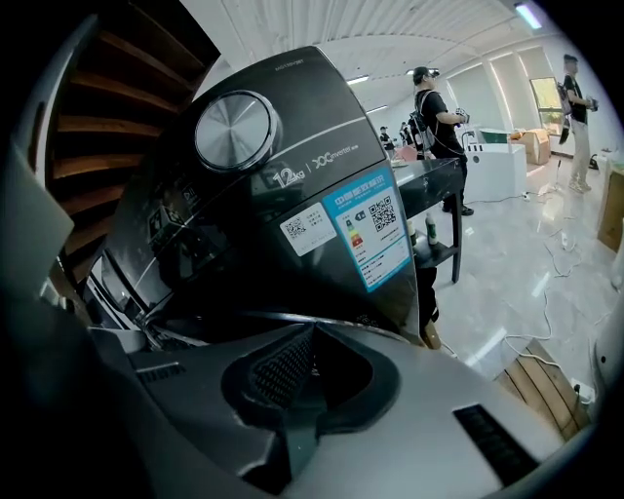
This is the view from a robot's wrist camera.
Prompt: The point at [220, 139] nearer to the lens than the point at [435, 181]?
A) No
B) Yes
Response: B

Prompt: Give me the range from the camera to the point at [342, 115].
A) 0.155 meters
B) 0.092 meters
Response: B

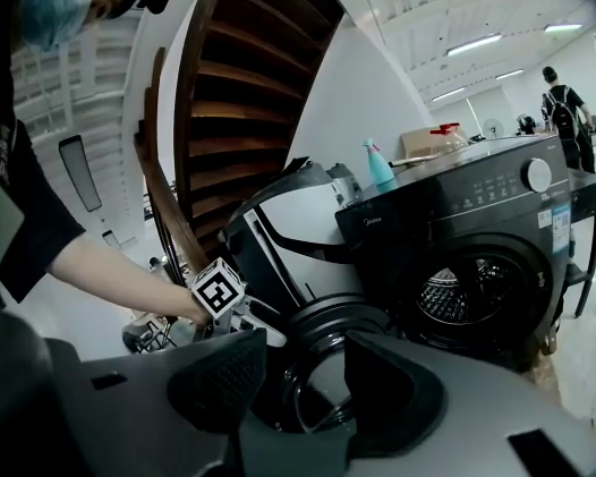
Prompt: The point at [272, 230] nearer to the lens than the point at [176, 172]?
A) No
B) Yes
Response: B

Prompt: Give me the range from the camera to the point at [147, 207].
A) 5.386 meters
B) 22.074 meters
C) 2.660 meters
D) 10.903 meters
Response: C

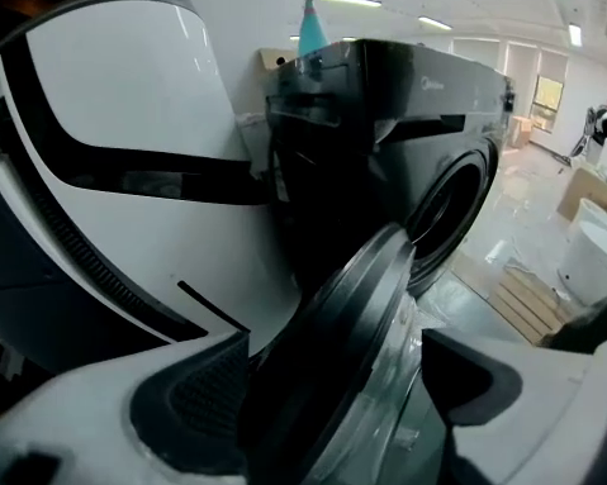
Prompt: The point at [389, 180] nearer to the lens than the point at [295, 304]?
A) No
B) Yes
Response: B

Prompt: Give me the range from the camera to the point at [262, 215].
A) 0.398 meters
B) 0.275 meters
Response: A

